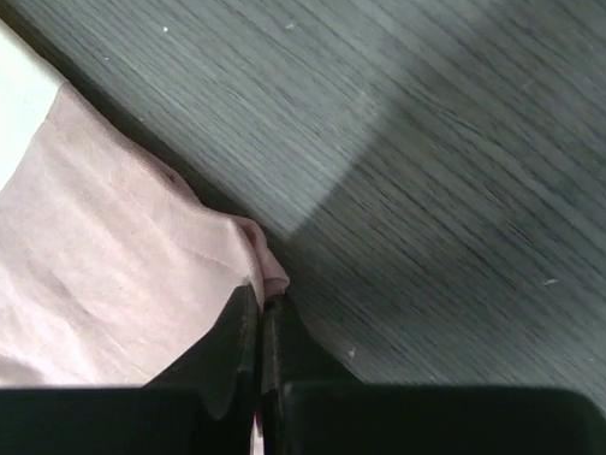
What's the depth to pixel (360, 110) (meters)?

0.117 m

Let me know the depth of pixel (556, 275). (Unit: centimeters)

11.7 cm

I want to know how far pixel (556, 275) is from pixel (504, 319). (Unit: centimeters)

1.7 cm

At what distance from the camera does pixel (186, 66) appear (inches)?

5.0 in

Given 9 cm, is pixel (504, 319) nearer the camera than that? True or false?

false

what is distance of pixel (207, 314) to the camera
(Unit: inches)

6.2 in

